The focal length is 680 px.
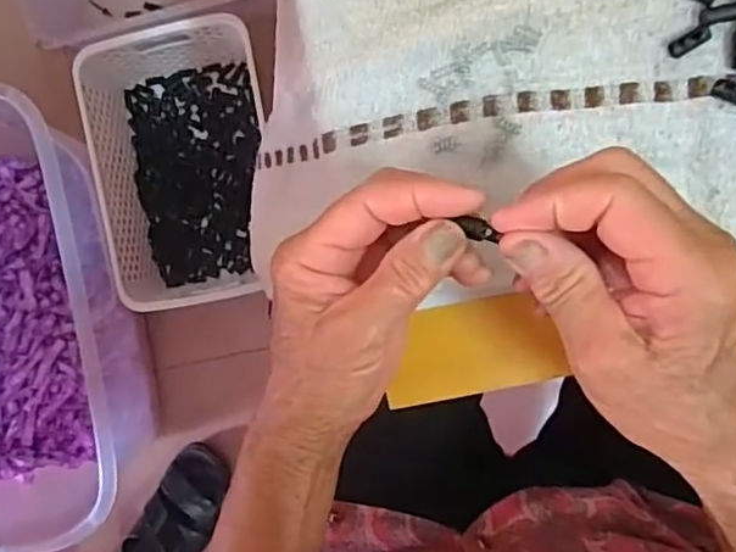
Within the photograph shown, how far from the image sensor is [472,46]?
36.5cm

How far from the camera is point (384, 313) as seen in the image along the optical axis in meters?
0.279

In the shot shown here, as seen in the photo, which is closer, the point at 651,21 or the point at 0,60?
the point at 651,21

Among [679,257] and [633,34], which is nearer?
[679,257]

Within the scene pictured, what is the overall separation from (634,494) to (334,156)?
27.7 cm

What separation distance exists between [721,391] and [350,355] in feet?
0.439

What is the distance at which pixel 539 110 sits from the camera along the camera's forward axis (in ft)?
1.204

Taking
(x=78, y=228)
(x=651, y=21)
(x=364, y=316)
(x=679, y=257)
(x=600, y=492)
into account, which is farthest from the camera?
(x=78, y=228)

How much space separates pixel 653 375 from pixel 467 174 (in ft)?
0.505

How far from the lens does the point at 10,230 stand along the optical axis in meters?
0.801

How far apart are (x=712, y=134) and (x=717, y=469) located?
0.577ft

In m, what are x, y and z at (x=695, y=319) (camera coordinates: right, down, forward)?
(0.109, 0.015, 0.244)

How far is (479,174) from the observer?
1.211 feet

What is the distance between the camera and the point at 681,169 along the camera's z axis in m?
0.367

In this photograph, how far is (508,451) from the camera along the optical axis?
1.756ft

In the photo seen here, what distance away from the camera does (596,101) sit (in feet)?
1.203

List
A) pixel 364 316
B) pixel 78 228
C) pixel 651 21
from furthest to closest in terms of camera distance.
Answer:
pixel 78 228, pixel 651 21, pixel 364 316

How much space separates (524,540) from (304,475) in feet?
0.540

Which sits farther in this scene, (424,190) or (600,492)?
(600,492)

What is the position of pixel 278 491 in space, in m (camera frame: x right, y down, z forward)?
(-0.043, 0.101, 0.314)

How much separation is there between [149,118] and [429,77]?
58.0 centimetres

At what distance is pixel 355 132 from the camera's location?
0.367 metres

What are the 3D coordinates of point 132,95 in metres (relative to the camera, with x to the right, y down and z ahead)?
(-0.303, -0.229, 0.846)
